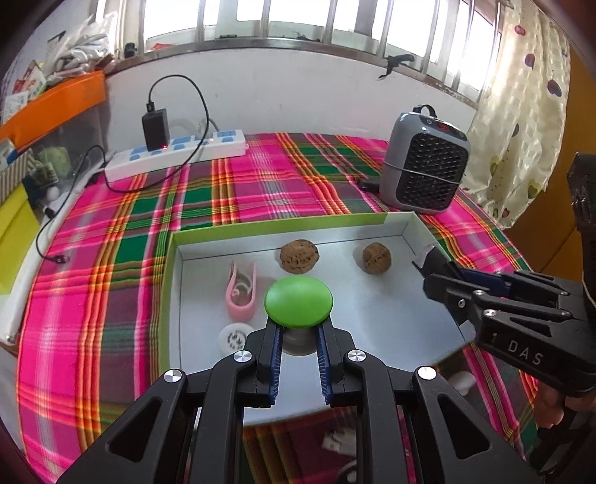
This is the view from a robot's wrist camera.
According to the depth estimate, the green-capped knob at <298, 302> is 4 in from the camera.
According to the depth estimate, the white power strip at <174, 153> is 12 in from the camera.
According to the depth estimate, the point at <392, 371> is 3 in from the camera.
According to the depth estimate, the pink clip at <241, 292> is 6 in from the camera.
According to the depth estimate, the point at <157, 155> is 11 in from the camera.
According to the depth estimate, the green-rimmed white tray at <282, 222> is 7 in from the camera.
